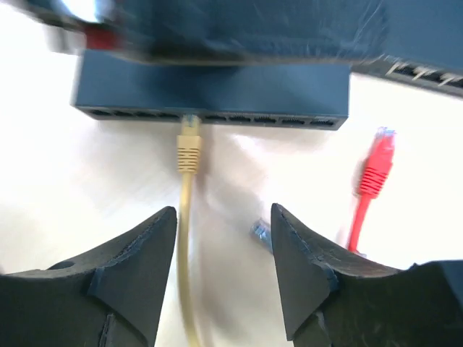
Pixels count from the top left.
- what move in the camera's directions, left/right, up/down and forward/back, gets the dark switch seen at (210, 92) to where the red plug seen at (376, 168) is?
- 92 mm to the right, then 43 mm down, then 4 mm back
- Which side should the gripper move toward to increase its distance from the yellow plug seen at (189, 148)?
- right
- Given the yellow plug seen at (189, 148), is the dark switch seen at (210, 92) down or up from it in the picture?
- up
